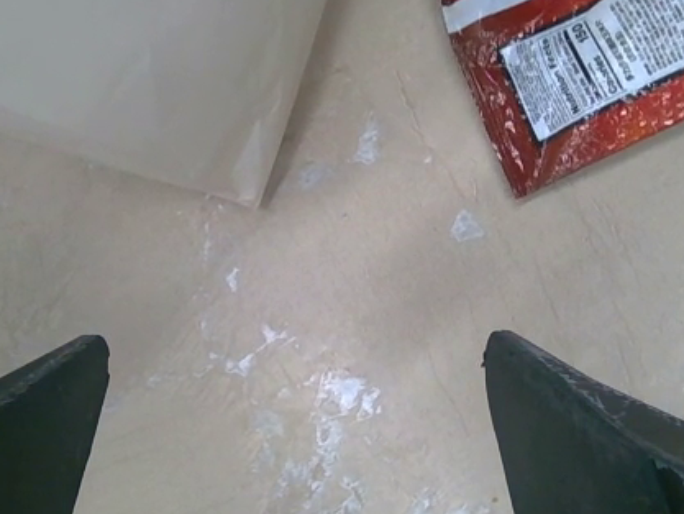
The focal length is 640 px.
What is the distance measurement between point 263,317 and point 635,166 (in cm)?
21.4

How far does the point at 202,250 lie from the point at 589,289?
213 millimetres

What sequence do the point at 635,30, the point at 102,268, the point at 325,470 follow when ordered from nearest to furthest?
the point at 635,30
the point at 325,470
the point at 102,268

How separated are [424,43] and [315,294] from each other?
15.1 centimetres

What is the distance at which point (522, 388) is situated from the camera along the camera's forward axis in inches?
4.82

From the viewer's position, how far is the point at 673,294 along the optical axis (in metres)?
0.32

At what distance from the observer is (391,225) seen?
35.1cm

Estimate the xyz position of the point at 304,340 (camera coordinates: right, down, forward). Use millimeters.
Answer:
(-21, 47, 358)

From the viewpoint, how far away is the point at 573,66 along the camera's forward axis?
32.7 cm

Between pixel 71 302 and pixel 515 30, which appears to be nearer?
pixel 515 30

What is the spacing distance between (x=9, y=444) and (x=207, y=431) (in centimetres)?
27.7

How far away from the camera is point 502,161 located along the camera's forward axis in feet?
1.10

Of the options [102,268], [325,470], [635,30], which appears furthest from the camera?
[102,268]

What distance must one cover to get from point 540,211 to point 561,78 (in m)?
0.07

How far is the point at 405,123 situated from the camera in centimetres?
35.1

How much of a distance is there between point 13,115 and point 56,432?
13.8cm

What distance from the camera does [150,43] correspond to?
231mm

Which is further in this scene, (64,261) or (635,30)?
(64,261)

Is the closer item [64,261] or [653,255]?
[653,255]

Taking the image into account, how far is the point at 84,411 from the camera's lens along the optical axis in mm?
133

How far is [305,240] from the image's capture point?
0.36 meters

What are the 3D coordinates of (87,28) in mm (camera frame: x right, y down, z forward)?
(-85, -76, 207)

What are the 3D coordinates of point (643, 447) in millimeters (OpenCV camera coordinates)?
(38, 24, 81)
